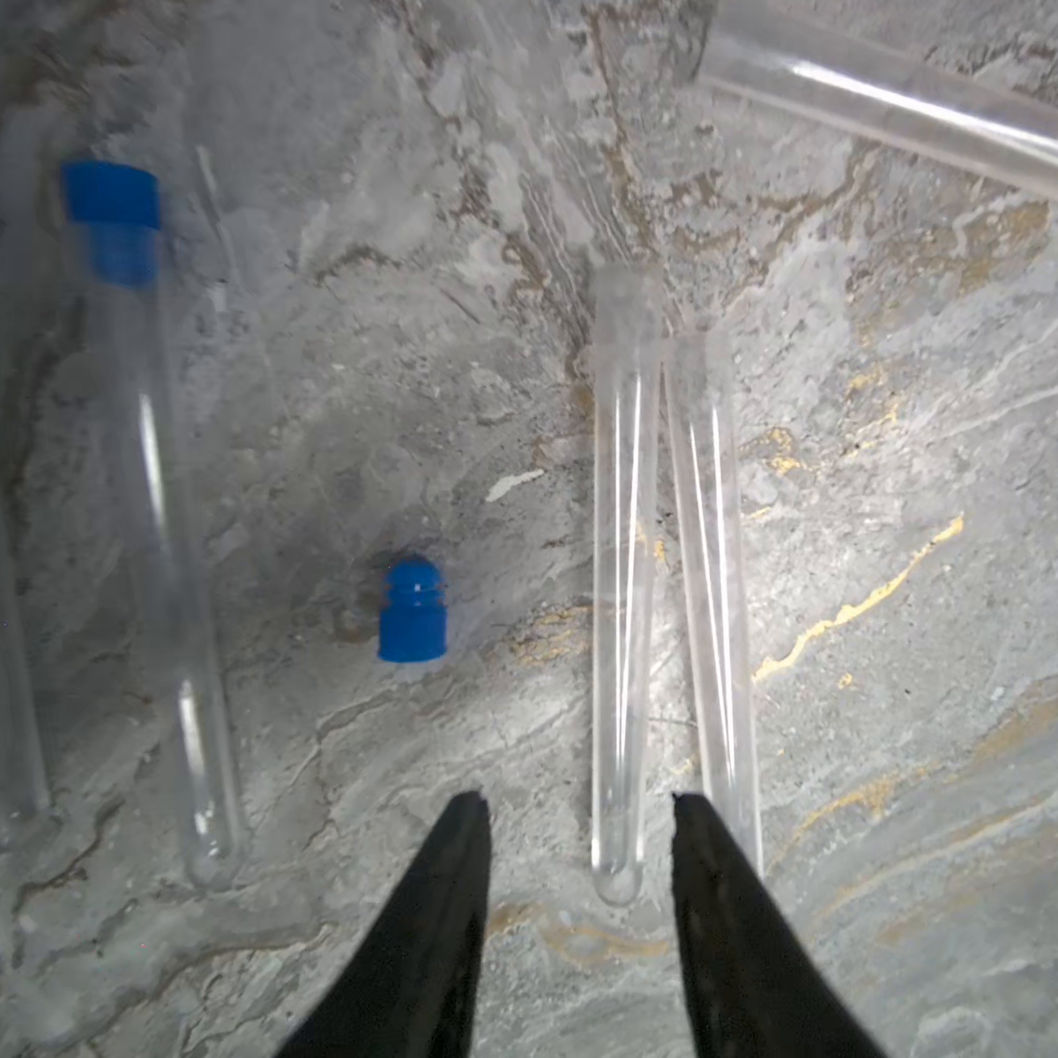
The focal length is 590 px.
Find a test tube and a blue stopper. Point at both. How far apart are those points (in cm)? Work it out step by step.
Test tube: pixel (112, 200), depth ≈ 12.5 cm
Blue stopper: pixel (412, 622), depth ≈ 13.8 cm
Offset across the image ≈ 10.5 cm
Depth offset = 13.8 − 12.5 = 1.3 cm
Distance = √(offset across the image² + depth offset²) = √(10.5² + 1.3²) = 10.6 cm
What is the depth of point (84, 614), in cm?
14.9
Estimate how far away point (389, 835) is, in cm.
16.0
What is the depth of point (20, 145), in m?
0.132
